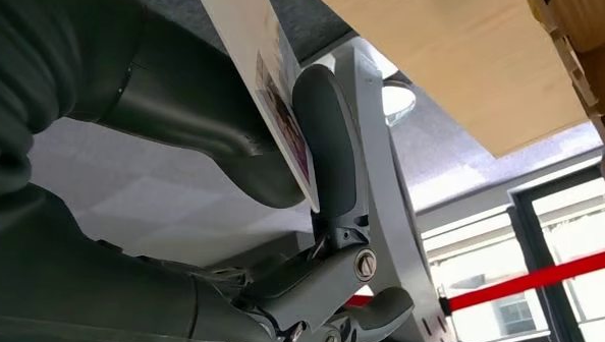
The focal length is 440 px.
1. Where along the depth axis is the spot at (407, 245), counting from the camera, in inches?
50.7 inches.
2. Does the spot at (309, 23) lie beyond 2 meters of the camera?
no
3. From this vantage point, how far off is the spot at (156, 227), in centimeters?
257.7 centimeters or so.
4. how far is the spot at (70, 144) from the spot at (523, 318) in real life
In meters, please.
It's about 3.106 meters.
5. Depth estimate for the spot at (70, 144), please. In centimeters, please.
It's roughly 173.2 centimeters from the lens.
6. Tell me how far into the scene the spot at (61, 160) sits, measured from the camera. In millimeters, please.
It's 1814 millimeters away.
